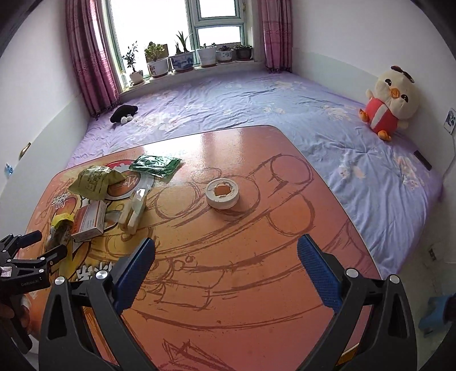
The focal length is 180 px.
The tape roll near (222, 191) is roughly 3.8 cm across.
Looking at the plant pot near (206, 54) and the tape roll near (222, 191), the one further back is the plant pot.
